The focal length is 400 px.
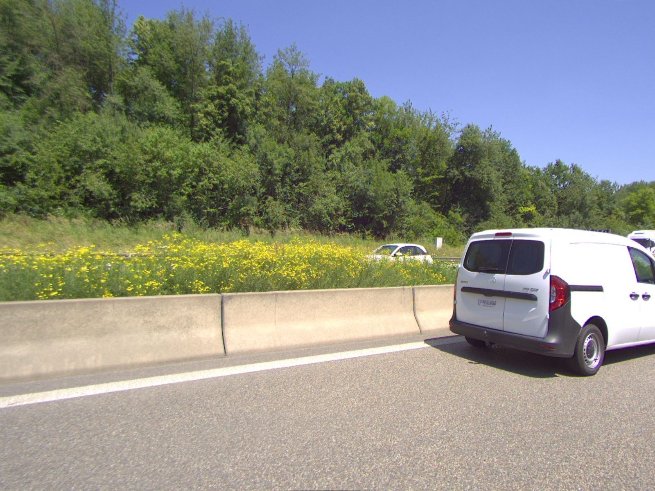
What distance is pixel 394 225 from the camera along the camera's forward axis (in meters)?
43.5

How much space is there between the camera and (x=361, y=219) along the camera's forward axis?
137ft

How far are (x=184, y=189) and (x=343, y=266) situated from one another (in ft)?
84.2

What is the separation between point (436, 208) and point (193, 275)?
161ft

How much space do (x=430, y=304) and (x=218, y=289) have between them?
3.20 metres

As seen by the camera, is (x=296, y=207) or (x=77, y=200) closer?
(x=77, y=200)

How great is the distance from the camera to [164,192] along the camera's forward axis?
102ft

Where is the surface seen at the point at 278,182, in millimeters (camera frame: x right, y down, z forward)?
(-4214, -5184, 34775)

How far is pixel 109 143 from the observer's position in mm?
27261

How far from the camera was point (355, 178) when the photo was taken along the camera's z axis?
39.1m

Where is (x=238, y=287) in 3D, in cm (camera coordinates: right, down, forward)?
(-134, 60, 601)

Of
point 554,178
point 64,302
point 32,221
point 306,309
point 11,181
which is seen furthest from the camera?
point 554,178

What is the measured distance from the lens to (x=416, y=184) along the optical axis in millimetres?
51101

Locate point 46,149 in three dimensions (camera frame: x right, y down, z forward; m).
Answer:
(-18.19, -5.94, 26.26)

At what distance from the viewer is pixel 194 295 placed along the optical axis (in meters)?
5.41

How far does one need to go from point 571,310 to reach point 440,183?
184 feet

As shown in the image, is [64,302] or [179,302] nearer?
[64,302]

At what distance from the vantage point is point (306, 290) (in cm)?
626

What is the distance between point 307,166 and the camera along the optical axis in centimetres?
3669

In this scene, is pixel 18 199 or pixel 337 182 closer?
pixel 18 199

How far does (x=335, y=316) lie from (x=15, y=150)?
29148mm

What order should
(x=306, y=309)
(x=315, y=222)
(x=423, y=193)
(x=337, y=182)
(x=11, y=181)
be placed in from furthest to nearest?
(x=423, y=193) > (x=337, y=182) > (x=315, y=222) > (x=11, y=181) > (x=306, y=309)

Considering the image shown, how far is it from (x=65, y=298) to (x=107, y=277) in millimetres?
995
